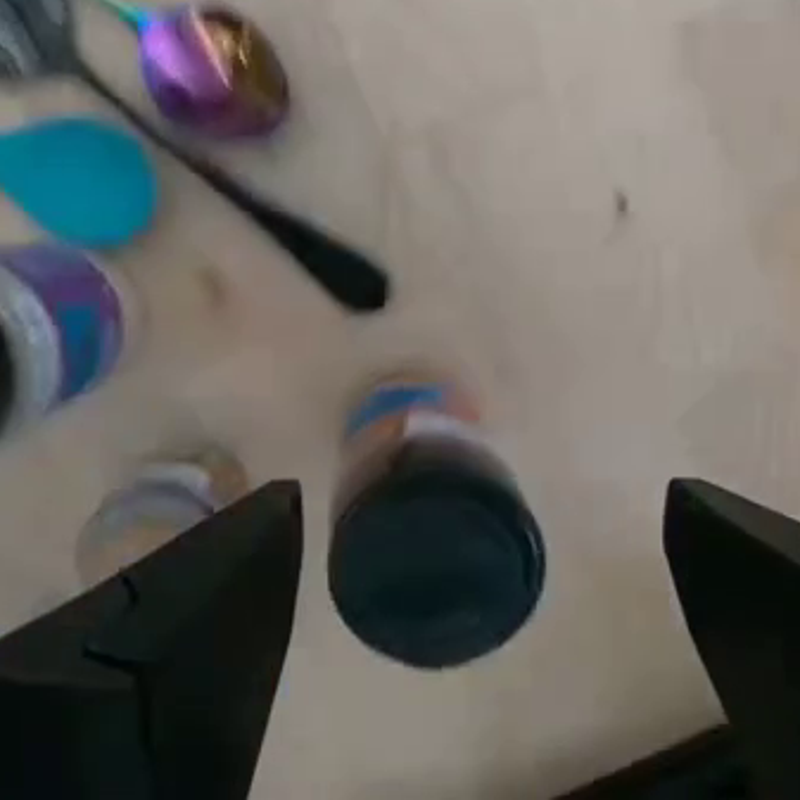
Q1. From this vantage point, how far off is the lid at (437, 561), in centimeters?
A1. 14.2 cm

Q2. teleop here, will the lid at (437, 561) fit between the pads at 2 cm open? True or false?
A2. False

